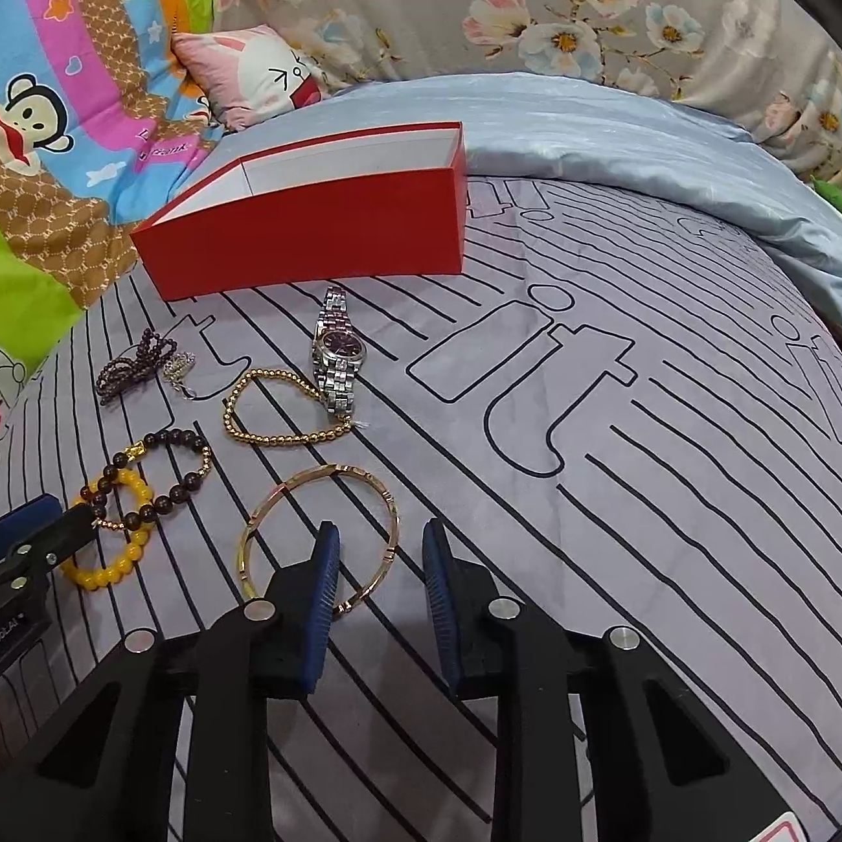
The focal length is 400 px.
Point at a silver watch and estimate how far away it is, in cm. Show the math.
Position in the image: (339, 352)
Opposite edges: (312, 347), (364, 356)
Size in the image = √((364 - 312)² + (356 - 347)²) = 53 px
True size ≈ 2.5 cm
Depth = focal length · true size / size in the image = 400 · 2.5 / 53 = 18.9 cm
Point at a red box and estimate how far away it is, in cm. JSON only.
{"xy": [256, 223], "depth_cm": 20.8}
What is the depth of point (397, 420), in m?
0.164
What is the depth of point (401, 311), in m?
0.204
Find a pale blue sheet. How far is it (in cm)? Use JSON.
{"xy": [526, 124], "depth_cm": 37.2}
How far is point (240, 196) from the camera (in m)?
0.342
